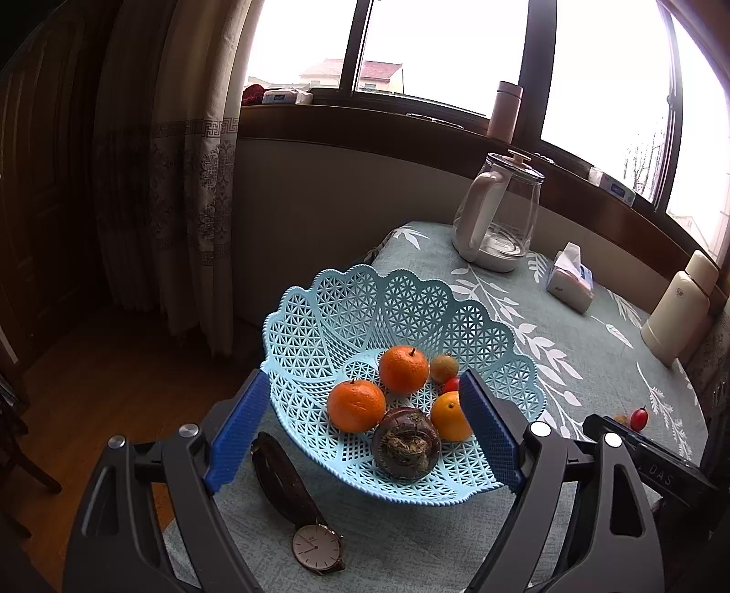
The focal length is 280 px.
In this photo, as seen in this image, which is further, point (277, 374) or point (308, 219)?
point (308, 219)

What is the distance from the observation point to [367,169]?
0.669 metres

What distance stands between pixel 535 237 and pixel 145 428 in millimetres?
1371

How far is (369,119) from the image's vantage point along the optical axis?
1.966 ft

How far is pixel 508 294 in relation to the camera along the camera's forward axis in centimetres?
38.9

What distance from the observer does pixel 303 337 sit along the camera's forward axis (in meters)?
0.215

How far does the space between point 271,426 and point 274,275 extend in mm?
818

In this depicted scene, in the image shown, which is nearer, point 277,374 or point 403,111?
point 277,374

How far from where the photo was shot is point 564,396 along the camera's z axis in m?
0.246

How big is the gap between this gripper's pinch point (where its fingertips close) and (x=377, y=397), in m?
0.055

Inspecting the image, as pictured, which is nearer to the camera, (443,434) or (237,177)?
(443,434)

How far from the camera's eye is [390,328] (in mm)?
273

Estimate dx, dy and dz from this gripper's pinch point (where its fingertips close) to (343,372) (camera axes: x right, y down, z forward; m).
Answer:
(-0.016, 0.026, 0.098)

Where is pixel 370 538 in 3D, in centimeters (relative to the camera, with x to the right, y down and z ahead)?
(0.5, 14.8, 12.7)

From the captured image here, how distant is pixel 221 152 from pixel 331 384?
0.759m

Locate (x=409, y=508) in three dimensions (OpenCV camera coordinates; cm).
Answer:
(3.1, 13.8, 14.5)

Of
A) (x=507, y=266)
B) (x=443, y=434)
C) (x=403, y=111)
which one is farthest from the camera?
(x=403, y=111)

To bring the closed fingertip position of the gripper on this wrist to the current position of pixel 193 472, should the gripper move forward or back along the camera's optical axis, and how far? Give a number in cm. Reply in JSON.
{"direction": "back", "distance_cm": 7.8}

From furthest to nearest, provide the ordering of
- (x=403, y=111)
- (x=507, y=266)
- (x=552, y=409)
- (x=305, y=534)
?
(x=403, y=111), (x=507, y=266), (x=552, y=409), (x=305, y=534)

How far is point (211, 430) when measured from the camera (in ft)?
0.236

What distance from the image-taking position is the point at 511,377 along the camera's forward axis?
0.702 ft

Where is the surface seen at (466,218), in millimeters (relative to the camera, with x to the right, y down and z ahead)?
(155, -120, 387)

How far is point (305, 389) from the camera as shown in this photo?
188mm

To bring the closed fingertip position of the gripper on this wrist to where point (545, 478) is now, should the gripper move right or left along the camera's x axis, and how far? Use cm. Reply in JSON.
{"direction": "right", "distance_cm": 4.6}

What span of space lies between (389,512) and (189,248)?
96.6 cm

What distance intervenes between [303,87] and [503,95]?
0.597 meters

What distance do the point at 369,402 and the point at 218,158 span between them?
0.791 metres
